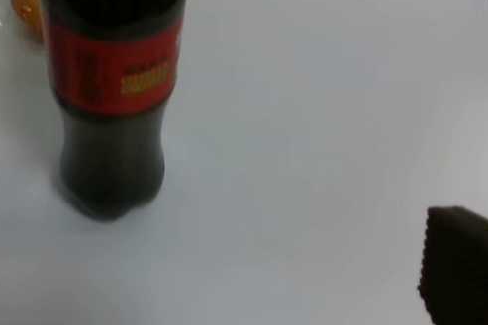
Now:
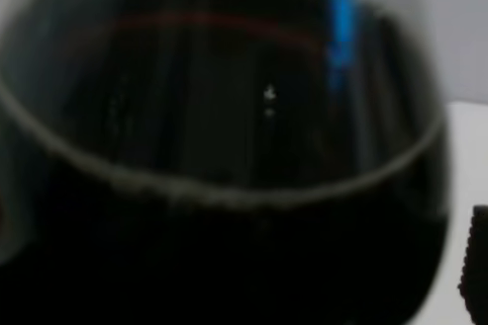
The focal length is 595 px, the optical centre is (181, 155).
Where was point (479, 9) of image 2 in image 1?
out of view
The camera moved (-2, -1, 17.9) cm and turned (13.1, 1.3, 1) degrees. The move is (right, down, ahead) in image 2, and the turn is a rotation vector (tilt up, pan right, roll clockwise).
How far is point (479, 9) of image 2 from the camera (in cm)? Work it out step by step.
Same point in image 1: out of view, so can't triangulate
Depth by eye: about 37.4 cm
